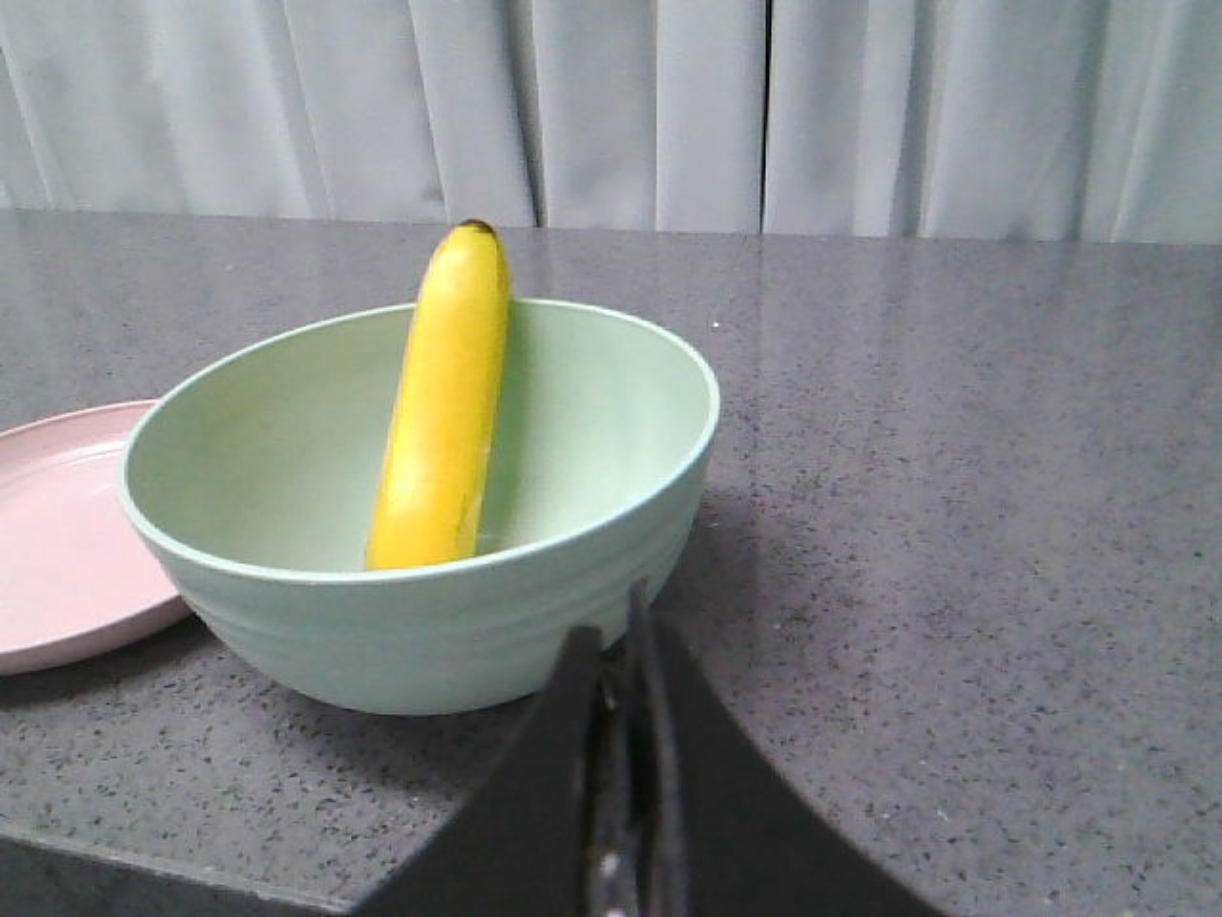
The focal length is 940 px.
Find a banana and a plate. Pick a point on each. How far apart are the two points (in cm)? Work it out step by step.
Banana: at (440, 440), depth ≈ 34.9 cm
Plate: at (86, 591), depth ≈ 39.4 cm
Gap in the image plane ≈ 16.6 cm
Depth gap = 39.4 − 34.9 = 4.5 cm
Distance = √(gap in the image plane² + depth gap²) = √(16.6² + 4.5²) = 17.2 cm
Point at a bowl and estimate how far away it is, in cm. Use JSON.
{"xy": [252, 467], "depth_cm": 36.8}
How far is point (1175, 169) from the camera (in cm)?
68.6
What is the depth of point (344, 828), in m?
0.289
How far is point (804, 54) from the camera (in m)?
0.711
